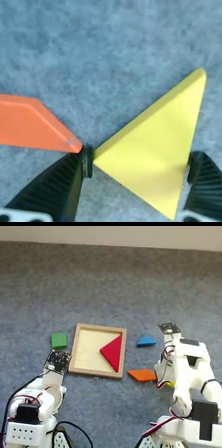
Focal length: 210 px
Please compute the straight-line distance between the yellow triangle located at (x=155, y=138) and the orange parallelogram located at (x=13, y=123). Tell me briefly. About 66mm.
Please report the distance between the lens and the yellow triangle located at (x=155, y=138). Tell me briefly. Roughly 97mm from the viewpoint.
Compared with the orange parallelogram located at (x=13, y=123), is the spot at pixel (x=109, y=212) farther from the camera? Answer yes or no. Yes
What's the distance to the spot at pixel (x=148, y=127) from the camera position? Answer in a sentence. That's 95mm.
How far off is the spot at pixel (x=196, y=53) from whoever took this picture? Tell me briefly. About 86mm from the camera.
